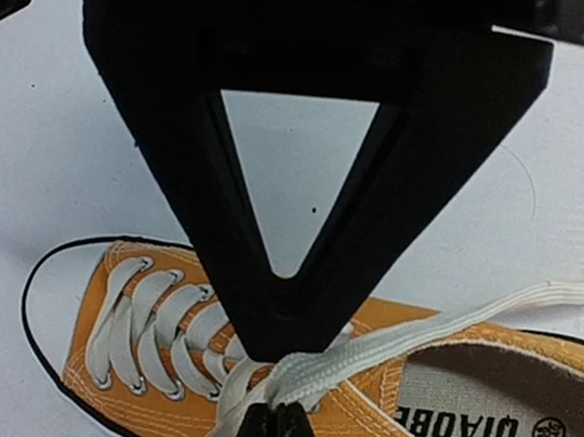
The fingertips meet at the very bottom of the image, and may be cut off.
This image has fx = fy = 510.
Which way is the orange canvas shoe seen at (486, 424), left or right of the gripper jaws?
Right.
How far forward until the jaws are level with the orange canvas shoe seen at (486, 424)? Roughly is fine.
1 inch.
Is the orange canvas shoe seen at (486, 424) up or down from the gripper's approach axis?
Move down.
